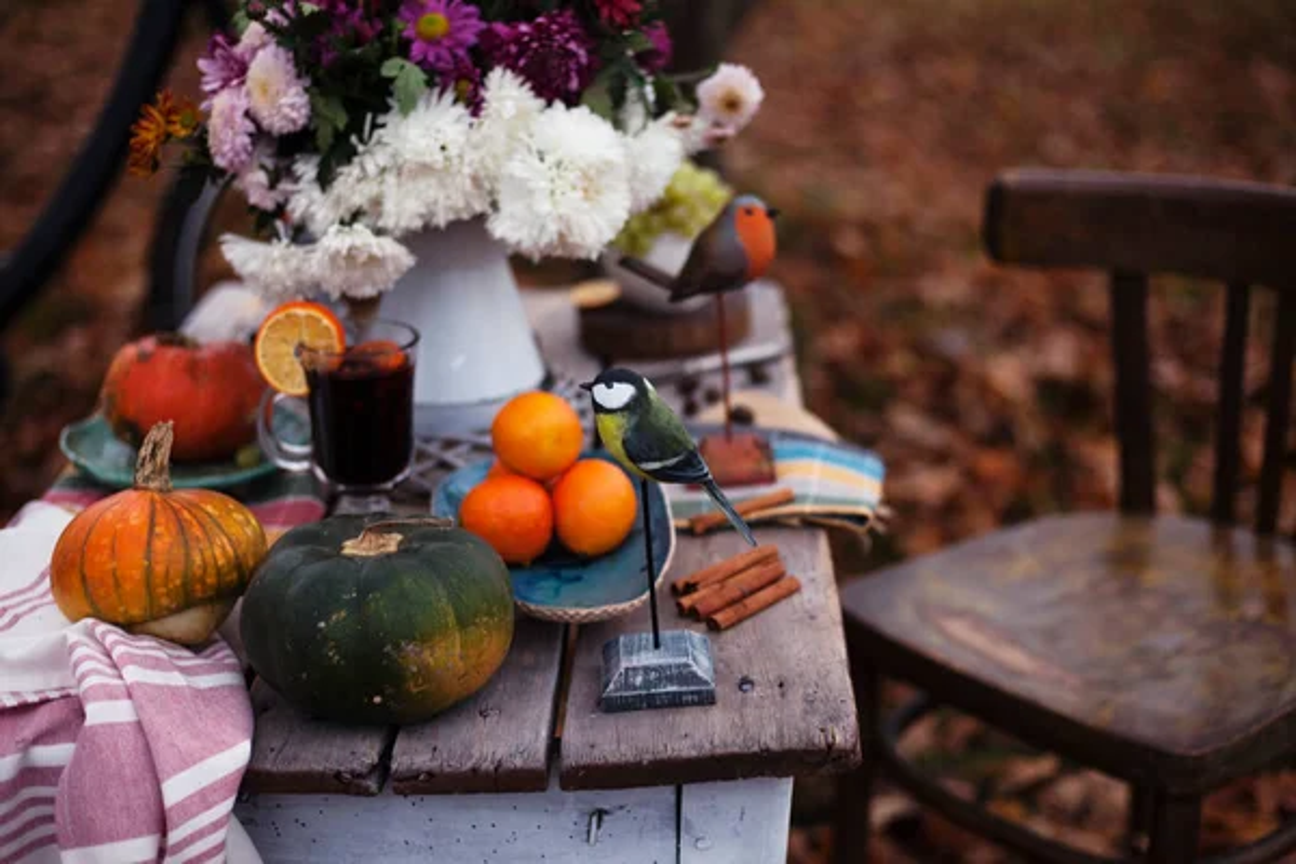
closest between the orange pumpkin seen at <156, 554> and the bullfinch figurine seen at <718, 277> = orange pumpkin
